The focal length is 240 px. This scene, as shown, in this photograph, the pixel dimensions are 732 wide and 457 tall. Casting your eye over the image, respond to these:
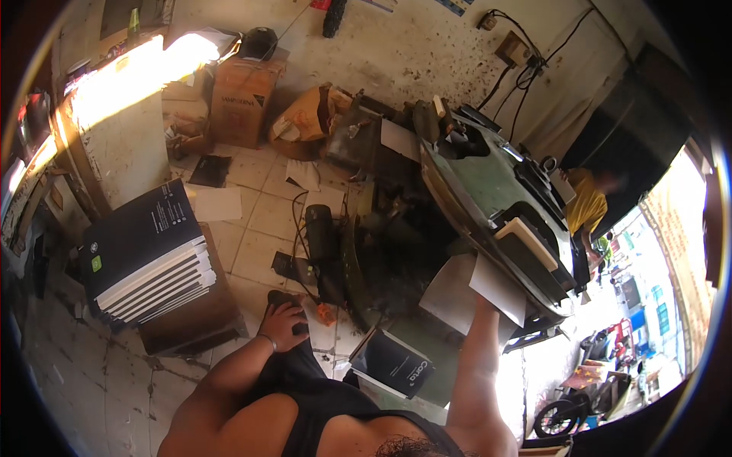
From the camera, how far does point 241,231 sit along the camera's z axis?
1138mm

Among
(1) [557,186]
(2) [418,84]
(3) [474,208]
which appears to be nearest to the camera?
(3) [474,208]

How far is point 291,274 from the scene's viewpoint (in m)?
1.149

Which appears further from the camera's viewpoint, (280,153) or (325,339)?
(280,153)

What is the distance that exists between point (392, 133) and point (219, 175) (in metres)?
1.040

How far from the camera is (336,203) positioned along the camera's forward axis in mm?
1495

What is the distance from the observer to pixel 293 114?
1230 millimetres

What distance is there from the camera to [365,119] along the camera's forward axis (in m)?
0.828

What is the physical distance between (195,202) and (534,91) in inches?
89.25

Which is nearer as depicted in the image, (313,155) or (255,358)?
(255,358)

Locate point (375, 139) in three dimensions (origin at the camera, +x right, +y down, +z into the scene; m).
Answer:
(0.056, -0.316, 0.794)

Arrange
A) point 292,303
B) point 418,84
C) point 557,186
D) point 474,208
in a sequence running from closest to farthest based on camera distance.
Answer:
1. point 474,208
2. point 292,303
3. point 557,186
4. point 418,84

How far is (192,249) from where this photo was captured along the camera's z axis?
30.5 centimetres

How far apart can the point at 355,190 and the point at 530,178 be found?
1.136m

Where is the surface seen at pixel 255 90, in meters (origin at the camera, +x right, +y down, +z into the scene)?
(-0.598, -0.792, 1.088)

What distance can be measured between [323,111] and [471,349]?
131.5 centimetres

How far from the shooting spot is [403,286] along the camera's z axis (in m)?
1.097

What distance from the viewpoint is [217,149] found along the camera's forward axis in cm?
123.0

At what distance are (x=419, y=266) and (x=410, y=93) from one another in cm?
115.4

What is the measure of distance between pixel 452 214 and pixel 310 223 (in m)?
0.859

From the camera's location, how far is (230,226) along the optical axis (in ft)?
3.676

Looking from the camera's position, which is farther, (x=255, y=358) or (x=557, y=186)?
(x=557, y=186)

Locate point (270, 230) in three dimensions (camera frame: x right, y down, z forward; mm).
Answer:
(-482, 6, 1220)
